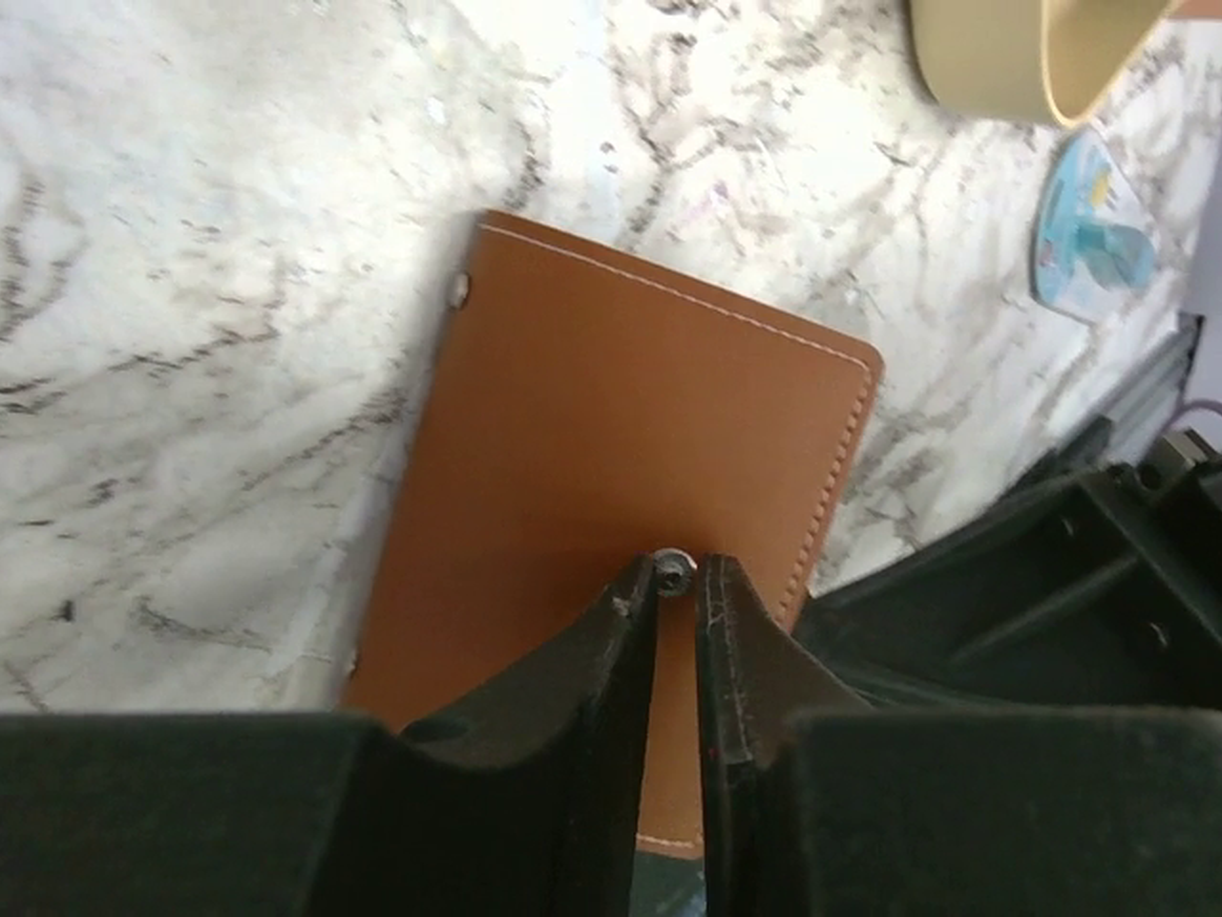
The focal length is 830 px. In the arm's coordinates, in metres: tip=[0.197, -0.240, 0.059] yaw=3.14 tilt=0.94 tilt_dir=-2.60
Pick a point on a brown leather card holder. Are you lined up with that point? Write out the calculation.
Brown leather card holder: at (646, 411)
Spot straight below the gripper: (503, 489)
Error right in the picture ~ 0.006 m
Error up in the picture ~ 0.026 m
Picture right, in the arm's axes = (cos(yaw), sin(yaw)) = (cos(3.14), sin(3.14)) = (-1.000, 0.002)
Picture up, in the arm's axes = (-sin(yaw), cos(yaw)) = (-0.002, -1.000)
Move = error right * picture right + error up * picture up = 0.006 * (-1.000, 0.002) + 0.026 * (-0.002, -1.000) = (-0.006, -0.026) m
New position = tip + move = (0.197, -0.240) + (-0.006, -0.026) = (0.191, -0.266) m
Distance to move = sqrt((-0.006)**2 + (-0.026)**2) = 0.027 m
Lined up (within 0.02 m)? 0.027 >= 0.02, so no
